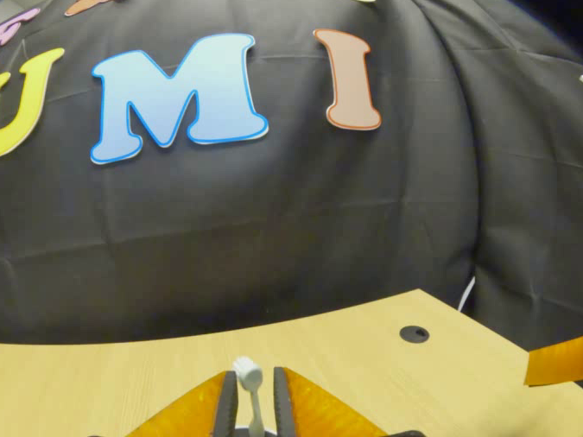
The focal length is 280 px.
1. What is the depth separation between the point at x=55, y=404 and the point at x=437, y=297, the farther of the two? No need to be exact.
63 centimetres
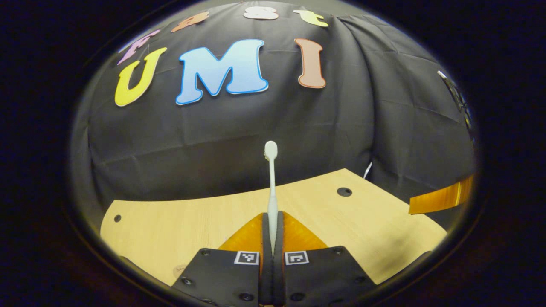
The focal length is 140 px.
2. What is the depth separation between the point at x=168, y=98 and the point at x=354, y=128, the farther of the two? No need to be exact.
27 centimetres
